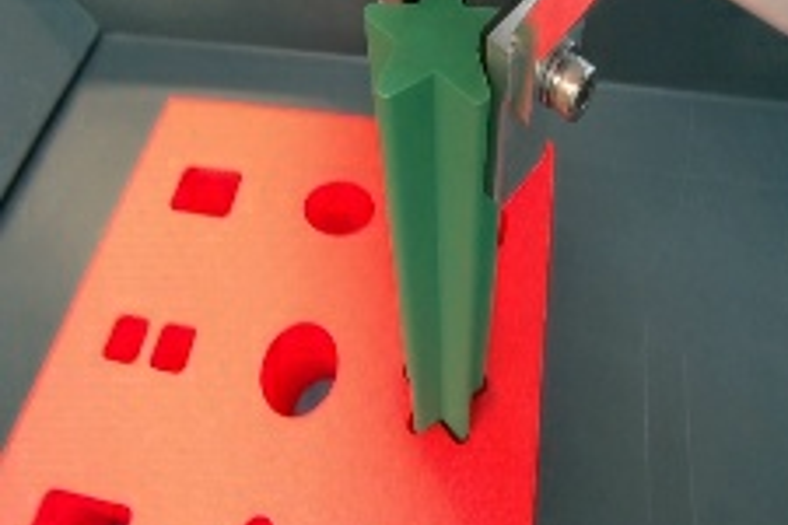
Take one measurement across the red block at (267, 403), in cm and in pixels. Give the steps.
Physical size ≈ 22.8 cm
Opposite edges: (33, 390), (537, 418)
Size in pixels = √((537 − 33)² + (418 − 390)²) = 505 px
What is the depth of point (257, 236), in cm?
28.0
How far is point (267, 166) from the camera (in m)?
0.299
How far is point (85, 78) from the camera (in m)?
0.412
